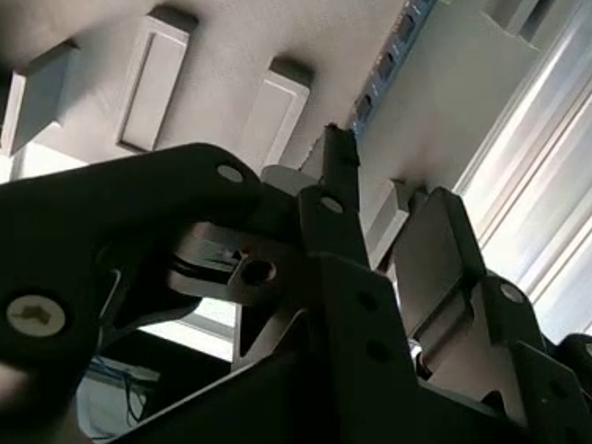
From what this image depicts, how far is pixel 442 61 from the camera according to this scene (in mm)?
234

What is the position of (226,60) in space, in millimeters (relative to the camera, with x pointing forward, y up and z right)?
(241, 62, -26)

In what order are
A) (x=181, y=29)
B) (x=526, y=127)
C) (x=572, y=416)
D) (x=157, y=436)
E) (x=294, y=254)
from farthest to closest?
(x=526, y=127) > (x=181, y=29) > (x=294, y=254) > (x=572, y=416) > (x=157, y=436)

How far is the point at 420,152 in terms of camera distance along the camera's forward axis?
0.833ft

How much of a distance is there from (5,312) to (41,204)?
0.02 meters

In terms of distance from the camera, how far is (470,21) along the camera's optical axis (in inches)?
8.90

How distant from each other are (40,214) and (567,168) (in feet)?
0.75

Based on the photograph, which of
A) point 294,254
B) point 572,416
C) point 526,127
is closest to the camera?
point 572,416

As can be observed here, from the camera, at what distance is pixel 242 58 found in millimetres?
240

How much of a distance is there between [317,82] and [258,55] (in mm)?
25

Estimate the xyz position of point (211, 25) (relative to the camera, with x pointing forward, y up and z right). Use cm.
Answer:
(23.5, 7.3, -3.1)

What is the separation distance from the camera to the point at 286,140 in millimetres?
246

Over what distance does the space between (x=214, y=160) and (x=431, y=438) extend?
0.06m

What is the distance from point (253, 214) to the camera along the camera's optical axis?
0.371ft

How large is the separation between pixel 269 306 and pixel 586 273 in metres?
0.22

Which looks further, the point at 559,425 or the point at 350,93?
the point at 350,93

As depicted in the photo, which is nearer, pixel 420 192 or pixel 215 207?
pixel 215 207

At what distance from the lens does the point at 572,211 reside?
10.51 inches

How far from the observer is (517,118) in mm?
248

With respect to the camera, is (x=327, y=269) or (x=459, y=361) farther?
(x=459, y=361)

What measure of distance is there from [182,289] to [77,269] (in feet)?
0.11

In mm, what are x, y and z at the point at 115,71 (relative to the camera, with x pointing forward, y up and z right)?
(248, 59, -70)

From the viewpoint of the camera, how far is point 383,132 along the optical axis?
0.25 m
